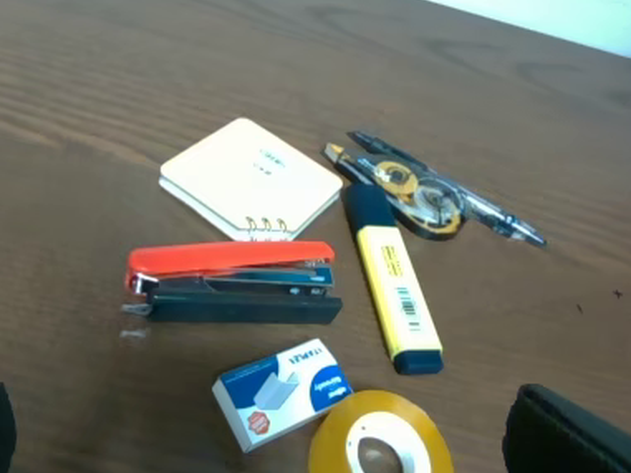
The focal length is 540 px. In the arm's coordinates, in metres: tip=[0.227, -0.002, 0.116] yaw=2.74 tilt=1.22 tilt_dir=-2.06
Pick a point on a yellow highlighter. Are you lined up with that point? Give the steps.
Yellow highlighter: pixel (411, 339)
Spot straight below the gripper: below the image
Offset right in the image ≈ 0.103 m
Offset up in the image ≈ 0.093 m
Image right, in the arm's axes = (cos(yaw), sin(yaw)) = (cos(2.74), sin(2.74)) = (-0.920, 0.391)
Image up, in the arm's axes = (-sin(yaw), cos(yaw)) = (-0.391, -0.920)
Move = offset right · image right + offset up · image up = 0.103 · (-0.920, 0.391) + 0.093 · (-0.391, -0.920) = (-0.131, -0.045) m
Target = tip + move = (0.227, -0.002) + (-0.131, -0.045) = (0.096, -0.047) m
Length of the move = √((-0.131)² + (-0.045)²) = 0.139 m
Lined up (within 0.02 m)? 0.139 ≥ 0.02, so no
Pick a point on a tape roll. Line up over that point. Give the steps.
Tape roll: pixel (375, 414)
Spot straight below the gripper: below the image
Offset right in the image ≈ 0.078 m
Offset up in the image ≈ 0.053 m
Image right, in the arm's axes = (cos(yaw), sin(yaw)) = (cos(2.74), sin(2.74)) = (-0.920, 0.391)
Image up, in the arm's axes = (-sin(yaw), cos(yaw)) = (-0.391, -0.920)
Move = offset right · image right + offset up · image up = 0.078 · (-0.920, 0.391) + 0.053 · (-0.391, -0.920) = (-0.092, -0.018) m
Target = tip + move = (0.227, -0.002) + (-0.092, -0.018) = (0.135, -0.020) m
Length of the move = √((-0.092)² + (-0.018)²) = 0.094 m
Lined up already (within 0.02 m)? 0.094 ≥ 0.02, so no
